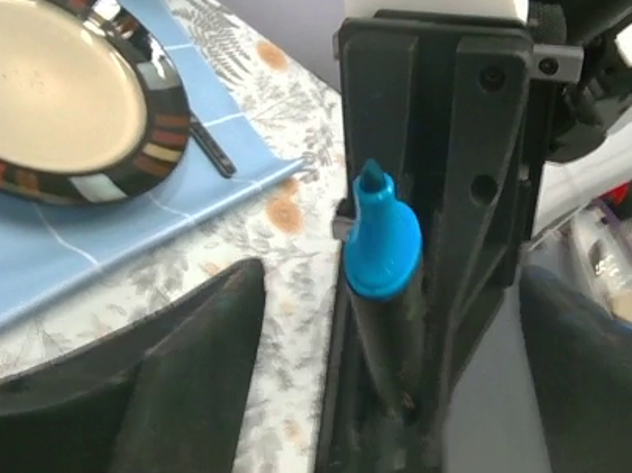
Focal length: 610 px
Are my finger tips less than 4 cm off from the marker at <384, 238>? yes
